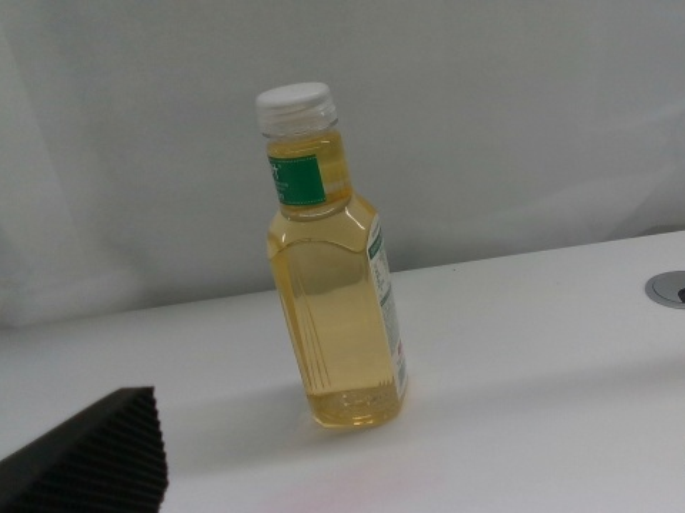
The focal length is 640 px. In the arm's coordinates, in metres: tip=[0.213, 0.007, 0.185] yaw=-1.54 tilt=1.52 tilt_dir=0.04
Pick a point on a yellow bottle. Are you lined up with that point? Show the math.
Yellow bottle: pixel (333, 321)
Spot straight below the gripper: below the image
Gap right in the image ≈ -0.060 m
Gap up in the image ≈ 0.217 m
Image right, in the arm's axes = (cos(yaw), sin(yaw)) = (cos(-1.54), sin(-1.54)) = (0.031, -1.000)
Image up, in the arm's axes = (-sin(yaw), cos(yaw)) = (1.000, 0.031)
Move = gap right × image right + gap up × image up = -0.060 × (0.031, -1.000) + 0.217 × (1.000, 0.031) = (0.215, 0.067) m
Goal = tip + move = (0.213, 0.007) + (0.215, 0.067) = (0.428, 0.074) m
Distance to move = √(0.215² + 0.067²) = 0.225 m
Lined up (within 0.02 m)? 0.225 ≥ 0.02, so no
